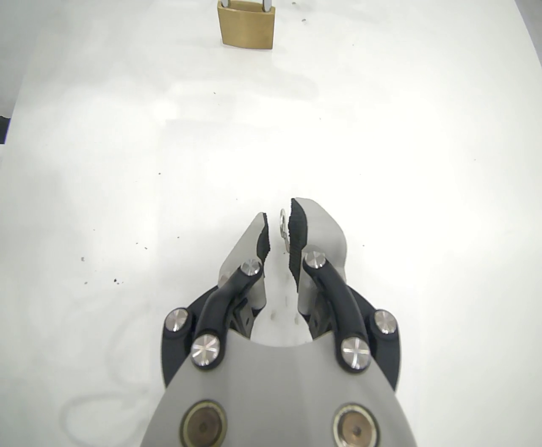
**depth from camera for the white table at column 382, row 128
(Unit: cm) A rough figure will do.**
18 cm

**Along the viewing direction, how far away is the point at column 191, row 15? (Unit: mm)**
176 mm

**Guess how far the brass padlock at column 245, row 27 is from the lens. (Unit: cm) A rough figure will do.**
16 cm

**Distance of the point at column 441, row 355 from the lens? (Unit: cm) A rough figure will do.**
15 cm

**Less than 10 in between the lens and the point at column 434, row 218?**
yes

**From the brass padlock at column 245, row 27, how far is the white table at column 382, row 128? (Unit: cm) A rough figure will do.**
14 cm

